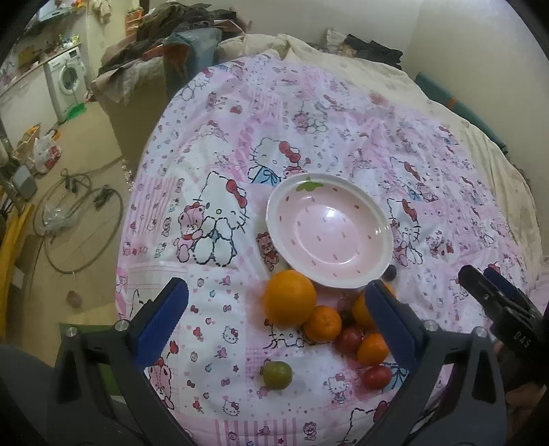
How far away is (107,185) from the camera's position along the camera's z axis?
2.788 ft

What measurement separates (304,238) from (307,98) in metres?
0.41

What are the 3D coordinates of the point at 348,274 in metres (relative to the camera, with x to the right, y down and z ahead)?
(0.096, 0.072, 0.261)

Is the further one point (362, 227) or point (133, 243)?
point (362, 227)

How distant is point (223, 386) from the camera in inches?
6.16

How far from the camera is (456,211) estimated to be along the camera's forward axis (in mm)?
378

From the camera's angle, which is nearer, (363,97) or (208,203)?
(208,203)

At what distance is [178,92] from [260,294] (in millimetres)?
408

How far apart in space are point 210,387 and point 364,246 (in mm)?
282

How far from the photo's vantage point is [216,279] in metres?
0.22

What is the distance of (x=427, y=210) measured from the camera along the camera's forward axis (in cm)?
37.4

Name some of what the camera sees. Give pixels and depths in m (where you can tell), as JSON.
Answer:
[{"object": "green fruit", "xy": [277, 375], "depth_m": 0.162}, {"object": "washing machine", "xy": [67, 82]}, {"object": "pink strawberry-pattern plate", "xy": [374, 274], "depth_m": 0.250}]

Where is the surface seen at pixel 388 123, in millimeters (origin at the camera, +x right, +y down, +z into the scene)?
(346, -296, 531)

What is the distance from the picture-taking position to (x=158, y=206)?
11.33 inches

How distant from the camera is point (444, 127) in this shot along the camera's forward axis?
684 millimetres

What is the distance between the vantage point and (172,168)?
0.32 meters

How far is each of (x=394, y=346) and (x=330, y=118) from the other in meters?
0.54

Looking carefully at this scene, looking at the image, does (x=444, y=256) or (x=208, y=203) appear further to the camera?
(x=444, y=256)
